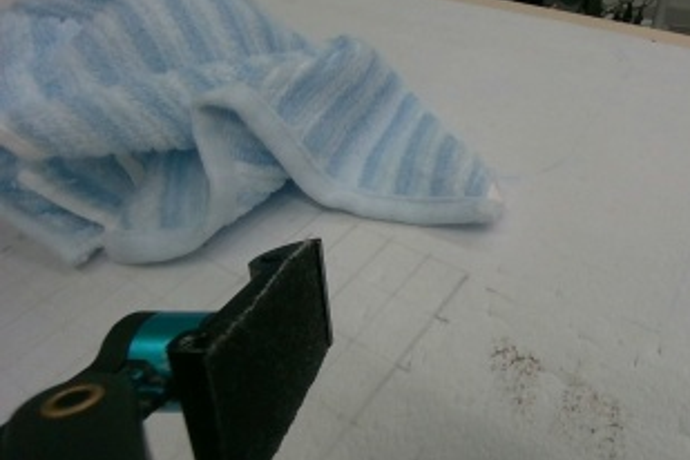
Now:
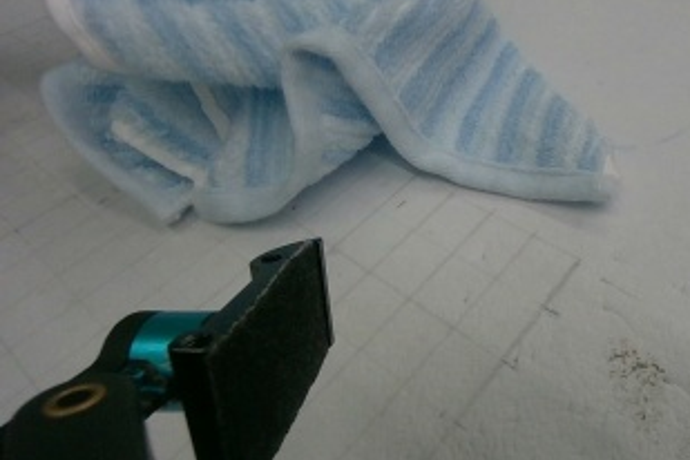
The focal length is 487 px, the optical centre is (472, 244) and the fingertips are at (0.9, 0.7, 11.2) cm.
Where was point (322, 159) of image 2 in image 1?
[237, 201]
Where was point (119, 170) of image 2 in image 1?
[25, 217]
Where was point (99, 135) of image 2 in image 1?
[4, 184]
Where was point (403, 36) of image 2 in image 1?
[304, 90]
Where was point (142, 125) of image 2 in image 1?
[50, 175]
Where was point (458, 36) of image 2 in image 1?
[358, 89]
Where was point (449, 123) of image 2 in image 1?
[353, 164]
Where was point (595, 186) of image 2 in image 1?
[479, 208]
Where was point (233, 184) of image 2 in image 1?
[147, 225]
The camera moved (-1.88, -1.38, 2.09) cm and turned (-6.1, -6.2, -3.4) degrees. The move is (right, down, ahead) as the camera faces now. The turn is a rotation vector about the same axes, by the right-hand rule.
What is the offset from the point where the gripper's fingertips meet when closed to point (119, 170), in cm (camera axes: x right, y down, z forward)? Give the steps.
Match in image 1: (25, 217)
Lens distortion: small
Corrected for the turn = (25, 217) rotated by (6.1, 6.2, 3.4) degrees = (112, 146)
Parallax in y = 146 − 170 = -24 px
Pixels from centre = 146 − 244 = -98 px
Depth = (focal length × move down − pixels from centre × move ahead) ÷ parallax = (487 × (-1.38) − (-98) × 2.09) ÷ (-24) = (-672.06 − (-204.82)) ÷ (-24) = -467.24 ÷ (-24) = 19.5 cm
Right of the camera ≈ -14.3 cm
Down from the camera ≈ -3.0 cm
From the fingertips = (right, down, depth) − fingertips = (-14.3, -3.0, 19.5) − (0.9, 0.7, 11.2) = (-15.2, -3.7, 8.3) cm
Would the fingertips close on that exact spot? no
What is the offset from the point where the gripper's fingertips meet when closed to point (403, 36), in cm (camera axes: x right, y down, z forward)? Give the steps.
Match in image 1: (304, 90)
Lens distortion: small
Corrected for the turn = (304, 90) rotated by (6.1, 6.2, 3.4) degrees = (366, 28)
Parallax in x = 366 − 403 = -37 px
Pixels from centre = 366 − 472 = -106 px
Depth = (focal length × move right − pixels from centre × move ahead) ÷ parallax = (487 × (-1.88) − (-106) × 2.09) ÷ (-37) = (-915.56 − (-221.54)) ÷ (-37) = -694.02 ÷ (-37) = 18.8 cm
Right of the camera = (x − centre x) × depth ÷ focal length = (403 − 472) × 18.8 ÷ 487 = -2.7 cm
Down from the camera = (y − centre y) × depth ÷ focal length = (36 − 244) × 18.8 ÷ 487 = -8.0 cm
From the fingertips = (right, down, depth) − fingertips = (-2.7, -8.0, 18.8) − (0.9, 0.7, 11.2) = (-3.6, -8.7, 7.6) cm
Would the fingertips close on that exact spot? no
